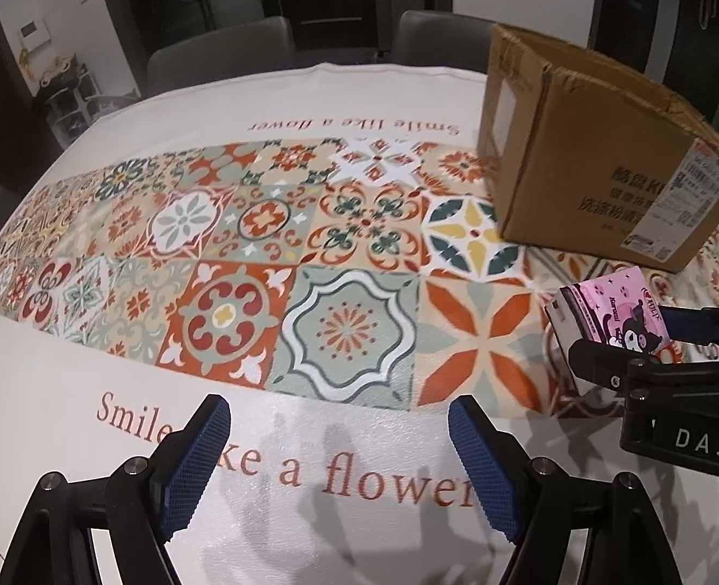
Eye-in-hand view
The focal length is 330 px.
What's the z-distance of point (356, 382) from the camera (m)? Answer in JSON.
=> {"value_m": 0.199}
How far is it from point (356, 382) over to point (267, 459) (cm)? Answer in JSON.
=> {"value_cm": 7.3}
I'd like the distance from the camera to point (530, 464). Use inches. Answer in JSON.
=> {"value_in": 2.9}
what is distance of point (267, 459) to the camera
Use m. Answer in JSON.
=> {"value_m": 0.174}
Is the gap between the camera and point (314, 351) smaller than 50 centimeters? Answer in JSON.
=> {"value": true}
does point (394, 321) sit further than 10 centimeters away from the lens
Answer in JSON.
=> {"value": true}
